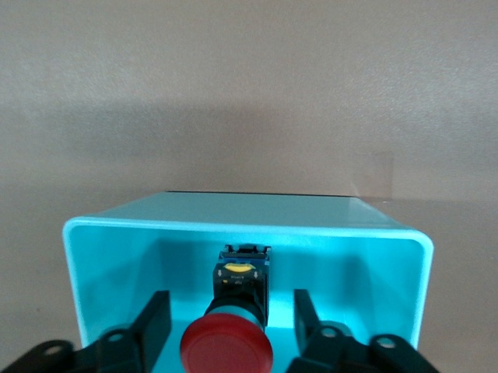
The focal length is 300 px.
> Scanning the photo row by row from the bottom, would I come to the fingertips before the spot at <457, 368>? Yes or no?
No
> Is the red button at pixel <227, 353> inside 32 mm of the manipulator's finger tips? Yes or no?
No
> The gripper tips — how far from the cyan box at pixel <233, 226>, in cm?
6.8 cm
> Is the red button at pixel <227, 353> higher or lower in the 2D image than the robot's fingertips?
Lower
